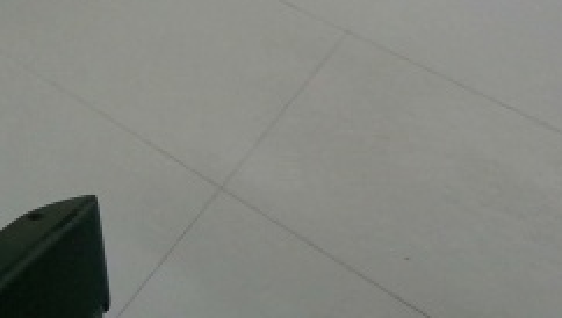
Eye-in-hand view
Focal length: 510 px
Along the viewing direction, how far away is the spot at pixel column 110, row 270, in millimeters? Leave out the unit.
183
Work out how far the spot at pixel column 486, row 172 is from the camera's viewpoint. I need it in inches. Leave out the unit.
8
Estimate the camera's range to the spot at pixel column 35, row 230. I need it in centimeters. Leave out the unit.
8
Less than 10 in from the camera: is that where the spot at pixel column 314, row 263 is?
yes
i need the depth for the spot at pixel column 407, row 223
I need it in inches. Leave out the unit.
7
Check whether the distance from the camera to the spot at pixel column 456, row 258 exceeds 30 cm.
no
